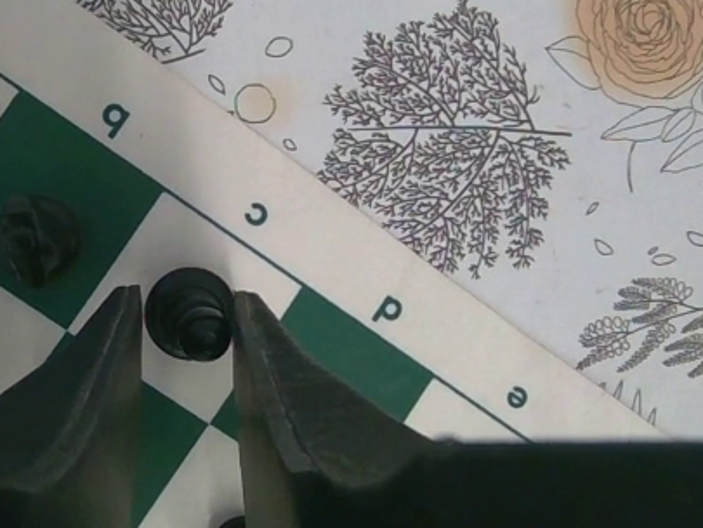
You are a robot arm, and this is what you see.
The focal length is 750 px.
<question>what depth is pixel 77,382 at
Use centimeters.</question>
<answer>approx. 9.1 cm</answer>
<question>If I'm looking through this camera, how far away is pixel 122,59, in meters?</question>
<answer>approx. 0.151 m</answer>
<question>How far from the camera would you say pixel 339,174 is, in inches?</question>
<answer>approx. 6.7 in</answer>
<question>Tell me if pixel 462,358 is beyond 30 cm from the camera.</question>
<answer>no</answer>
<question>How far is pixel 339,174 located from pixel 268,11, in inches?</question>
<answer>approx. 1.6 in</answer>
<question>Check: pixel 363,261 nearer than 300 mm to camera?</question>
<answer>yes</answer>
